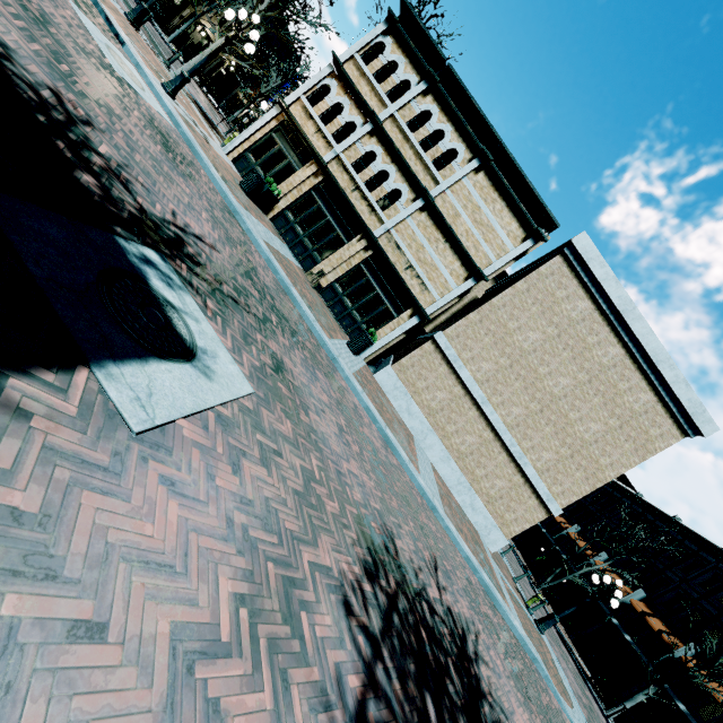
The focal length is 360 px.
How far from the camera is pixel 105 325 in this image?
2.78 m

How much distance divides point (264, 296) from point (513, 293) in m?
11.5

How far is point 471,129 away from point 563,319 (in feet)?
28.9

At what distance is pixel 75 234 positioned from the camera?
3.13 metres

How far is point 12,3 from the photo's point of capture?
197 inches

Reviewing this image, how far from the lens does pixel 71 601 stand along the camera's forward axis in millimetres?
1570

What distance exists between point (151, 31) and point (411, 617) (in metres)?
31.9

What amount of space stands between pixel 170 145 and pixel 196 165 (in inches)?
49.9

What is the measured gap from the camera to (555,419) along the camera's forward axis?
15406mm

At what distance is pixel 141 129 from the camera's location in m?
7.00

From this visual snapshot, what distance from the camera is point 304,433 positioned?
16.8ft

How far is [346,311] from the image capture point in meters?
16.1

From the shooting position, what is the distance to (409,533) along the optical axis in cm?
678

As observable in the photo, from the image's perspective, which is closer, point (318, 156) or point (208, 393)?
point (208, 393)

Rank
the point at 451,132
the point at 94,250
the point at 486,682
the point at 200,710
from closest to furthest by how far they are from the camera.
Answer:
1. the point at 200,710
2. the point at 94,250
3. the point at 486,682
4. the point at 451,132

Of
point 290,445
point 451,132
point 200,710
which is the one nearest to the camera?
point 200,710

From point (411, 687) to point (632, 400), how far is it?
1580 cm

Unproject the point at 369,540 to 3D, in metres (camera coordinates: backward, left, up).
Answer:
(-4.91, -0.12, -2.43)

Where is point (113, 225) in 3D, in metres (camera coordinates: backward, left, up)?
(-3.83, 2.63, 1.44)

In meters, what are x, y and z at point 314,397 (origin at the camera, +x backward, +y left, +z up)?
(-6.60, 0.86, -0.65)

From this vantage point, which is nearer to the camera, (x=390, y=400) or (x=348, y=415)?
(x=348, y=415)

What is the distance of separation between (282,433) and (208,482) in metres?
1.72

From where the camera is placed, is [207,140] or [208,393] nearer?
[208,393]
